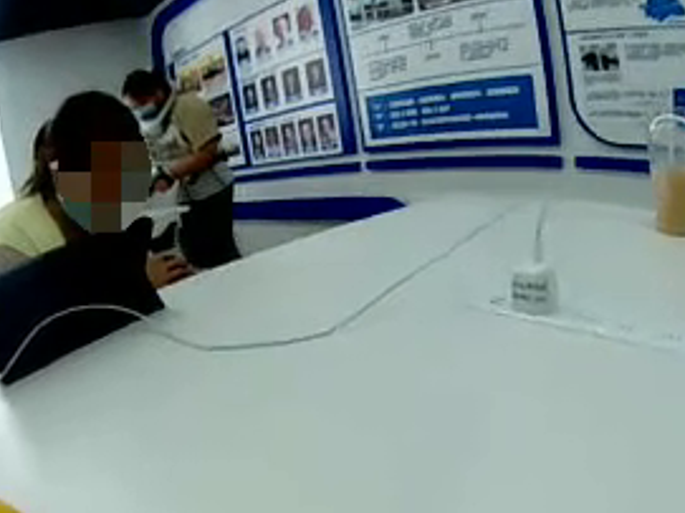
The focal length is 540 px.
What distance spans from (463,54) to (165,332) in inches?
87.19

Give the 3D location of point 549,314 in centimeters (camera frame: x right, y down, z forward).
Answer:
(17.7, 4.4, 43.1)

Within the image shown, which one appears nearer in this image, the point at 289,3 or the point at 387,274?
the point at 387,274

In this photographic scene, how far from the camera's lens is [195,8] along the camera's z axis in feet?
12.575

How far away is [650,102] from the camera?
177.1 centimetres

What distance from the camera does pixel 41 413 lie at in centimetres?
40.0

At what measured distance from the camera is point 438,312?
18.85 inches

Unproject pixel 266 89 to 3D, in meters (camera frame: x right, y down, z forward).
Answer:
(-0.505, -1.158, 3.502)

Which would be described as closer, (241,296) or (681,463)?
(681,463)

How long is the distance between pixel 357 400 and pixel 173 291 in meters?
0.462

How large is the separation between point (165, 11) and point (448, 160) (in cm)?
311.0

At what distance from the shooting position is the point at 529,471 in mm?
238

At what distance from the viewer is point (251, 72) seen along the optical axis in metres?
3.555

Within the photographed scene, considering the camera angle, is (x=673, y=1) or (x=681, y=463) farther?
(x=673, y=1)

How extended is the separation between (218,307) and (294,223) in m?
3.143

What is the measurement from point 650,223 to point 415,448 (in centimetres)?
67.8

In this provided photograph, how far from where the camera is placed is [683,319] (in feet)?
1.272

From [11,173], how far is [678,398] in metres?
4.729

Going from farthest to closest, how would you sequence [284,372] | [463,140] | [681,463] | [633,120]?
[463,140]
[633,120]
[284,372]
[681,463]

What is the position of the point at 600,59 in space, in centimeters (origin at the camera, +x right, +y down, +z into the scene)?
(101.1, -84.9, 187.5)

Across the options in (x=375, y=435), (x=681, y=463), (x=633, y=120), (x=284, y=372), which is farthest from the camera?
(x=633, y=120)

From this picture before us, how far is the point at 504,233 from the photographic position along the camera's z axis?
762mm

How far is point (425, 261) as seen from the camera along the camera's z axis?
65.9 cm
